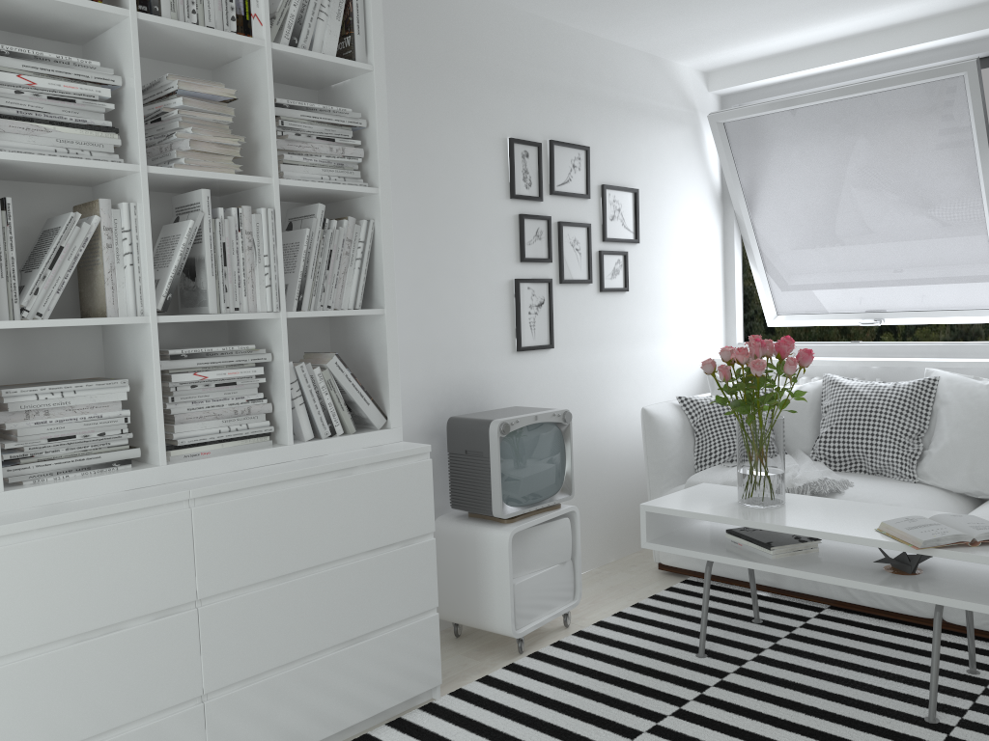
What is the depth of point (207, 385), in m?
2.405
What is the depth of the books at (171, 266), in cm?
227.1
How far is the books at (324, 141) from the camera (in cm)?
262.8
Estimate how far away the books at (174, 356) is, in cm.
239.9
